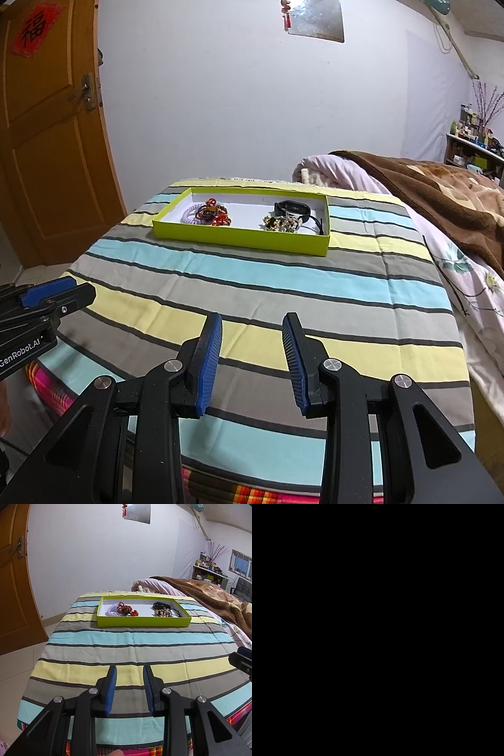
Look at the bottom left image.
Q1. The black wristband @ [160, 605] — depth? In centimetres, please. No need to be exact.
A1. ~43 centimetres

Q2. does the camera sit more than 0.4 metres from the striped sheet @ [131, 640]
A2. no

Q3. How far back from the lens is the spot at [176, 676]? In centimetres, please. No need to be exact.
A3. ~20 centimetres

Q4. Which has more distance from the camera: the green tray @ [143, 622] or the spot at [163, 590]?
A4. the spot at [163, 590]

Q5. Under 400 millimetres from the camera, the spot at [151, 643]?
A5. yes

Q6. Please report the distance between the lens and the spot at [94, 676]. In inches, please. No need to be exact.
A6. ~8 inches

